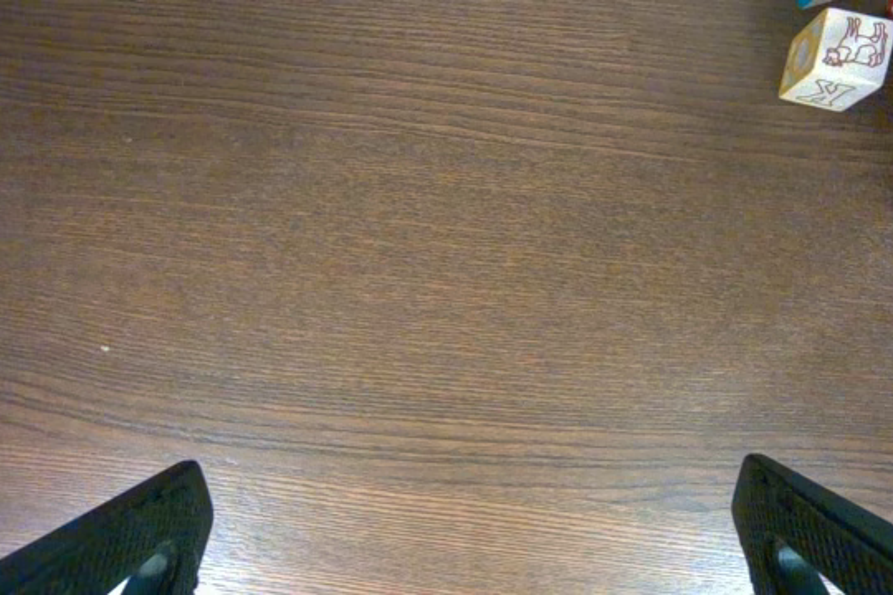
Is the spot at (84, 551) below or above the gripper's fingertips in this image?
The spot at (84, 551) appears below the gripper's fingertips in the image.
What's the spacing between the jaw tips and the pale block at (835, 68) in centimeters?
That's about 24.8 centimeters.
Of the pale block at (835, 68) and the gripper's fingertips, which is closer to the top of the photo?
The pale block at (835, 68) is nearer the top of the photo than the gripper's fingertips.
